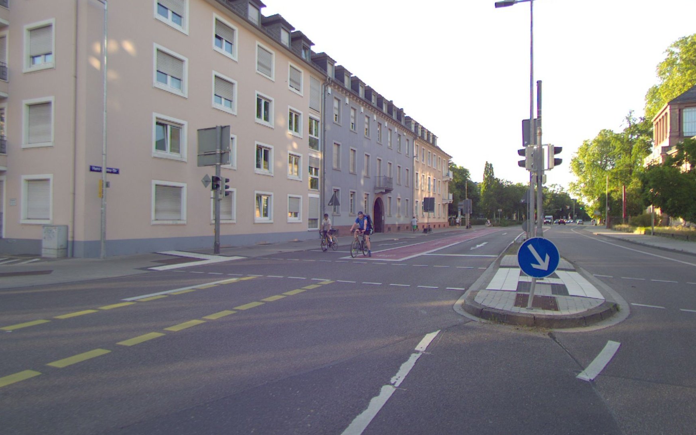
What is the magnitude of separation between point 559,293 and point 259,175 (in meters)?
17.9

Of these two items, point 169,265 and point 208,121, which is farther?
point 208,121

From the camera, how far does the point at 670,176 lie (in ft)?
88.8

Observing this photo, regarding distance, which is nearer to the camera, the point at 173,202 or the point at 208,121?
the point at 173,202

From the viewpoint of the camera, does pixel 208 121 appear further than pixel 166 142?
Yes

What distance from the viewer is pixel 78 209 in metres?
13.6

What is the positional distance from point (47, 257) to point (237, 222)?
8.96 m

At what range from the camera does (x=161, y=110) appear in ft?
53.4

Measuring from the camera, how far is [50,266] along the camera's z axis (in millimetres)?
11136

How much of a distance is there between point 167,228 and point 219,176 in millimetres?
3043

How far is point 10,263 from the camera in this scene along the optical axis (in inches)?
444

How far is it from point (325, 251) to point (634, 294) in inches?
419

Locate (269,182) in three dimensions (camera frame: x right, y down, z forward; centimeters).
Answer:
(-458, -196, 2310)

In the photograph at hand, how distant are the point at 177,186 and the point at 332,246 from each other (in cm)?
739

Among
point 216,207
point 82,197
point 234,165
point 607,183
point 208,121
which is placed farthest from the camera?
point 607,183

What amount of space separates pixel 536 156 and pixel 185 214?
46.8 feet

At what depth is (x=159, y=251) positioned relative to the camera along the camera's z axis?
49.6ft

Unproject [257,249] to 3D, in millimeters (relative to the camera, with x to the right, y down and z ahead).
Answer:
(-3869, 1306, 16966)

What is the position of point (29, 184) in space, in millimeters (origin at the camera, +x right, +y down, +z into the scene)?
(-11648, -1157, 14611)

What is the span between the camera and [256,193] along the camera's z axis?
2254cm

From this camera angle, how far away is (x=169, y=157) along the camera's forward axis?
54.7 feet

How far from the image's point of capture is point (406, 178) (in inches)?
1834

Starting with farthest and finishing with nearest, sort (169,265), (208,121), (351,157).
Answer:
(351,157), (208,121), (169,265)
